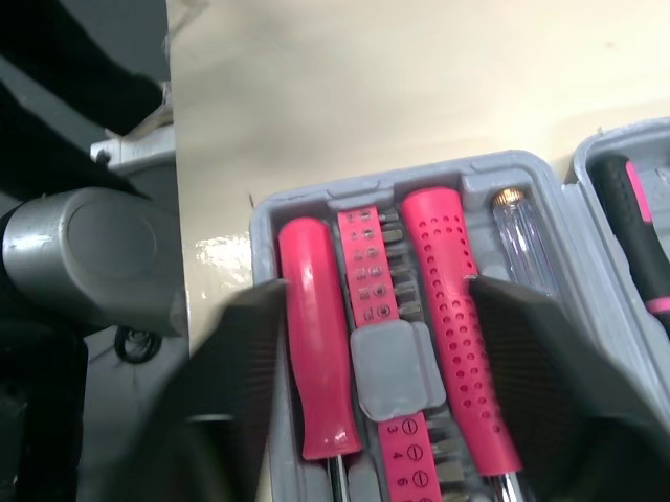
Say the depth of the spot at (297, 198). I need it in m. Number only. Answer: 0.169
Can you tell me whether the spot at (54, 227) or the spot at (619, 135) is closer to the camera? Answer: spot at (619, 135)
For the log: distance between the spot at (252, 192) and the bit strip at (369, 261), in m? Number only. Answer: 0.070
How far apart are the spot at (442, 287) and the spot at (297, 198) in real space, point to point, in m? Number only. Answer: 0.068
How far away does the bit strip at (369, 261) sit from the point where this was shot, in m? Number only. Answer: 0.161
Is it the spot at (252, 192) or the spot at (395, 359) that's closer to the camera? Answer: spot at (395, 359)
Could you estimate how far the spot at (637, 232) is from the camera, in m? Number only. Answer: 0.147
